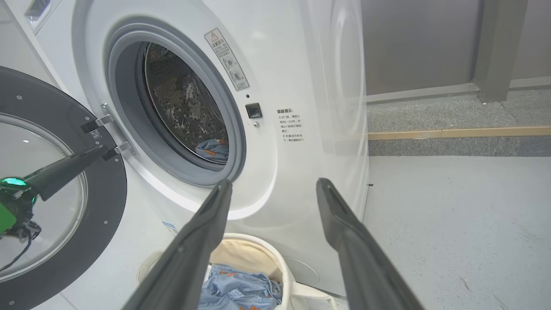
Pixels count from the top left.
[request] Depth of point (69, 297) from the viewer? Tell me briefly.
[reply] The picture puts point (69, 297) at a depth of 27.9 in.
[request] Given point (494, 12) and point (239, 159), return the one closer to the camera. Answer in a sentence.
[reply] Weighing point (494, 12) against point (239, 159) for camera distance, the nearer is point (239, 159).
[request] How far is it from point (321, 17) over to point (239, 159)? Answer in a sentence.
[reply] The vector from point (321, 17) to point (239, 159) has a length of 10.0 in.
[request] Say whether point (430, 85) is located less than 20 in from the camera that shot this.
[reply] no
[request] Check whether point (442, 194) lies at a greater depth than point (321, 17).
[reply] yes
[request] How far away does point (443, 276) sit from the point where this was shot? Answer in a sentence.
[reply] The distance between the camera and point (443, 276) comes out to 19.2 in.
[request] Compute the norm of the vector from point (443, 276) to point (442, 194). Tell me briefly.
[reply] The Euclidean distance from point (443, 276) to point (442, 194) measures 11.7 in.
